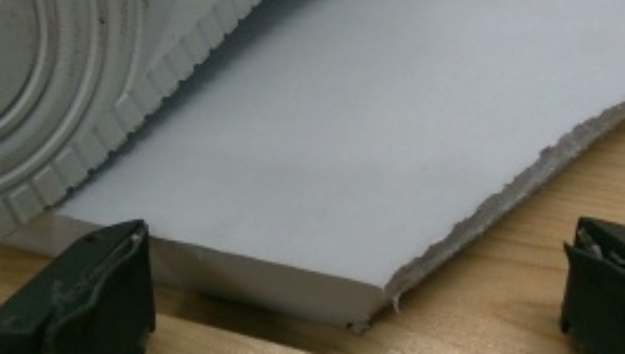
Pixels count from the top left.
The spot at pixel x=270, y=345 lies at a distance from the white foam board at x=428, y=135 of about 2.2 in.
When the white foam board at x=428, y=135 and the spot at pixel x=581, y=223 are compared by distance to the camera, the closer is the spot at pixel x=581, y=223.
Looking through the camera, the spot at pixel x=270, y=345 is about 4.0 in away.
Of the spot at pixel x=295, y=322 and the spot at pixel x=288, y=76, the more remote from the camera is the spot at pixel x=288, y=76.
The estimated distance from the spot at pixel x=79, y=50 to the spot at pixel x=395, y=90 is 2.7 in.
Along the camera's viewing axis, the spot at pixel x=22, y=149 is 3.6 in out.
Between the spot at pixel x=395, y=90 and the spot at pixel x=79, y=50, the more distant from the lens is the spot at pixel x=395, y=90.
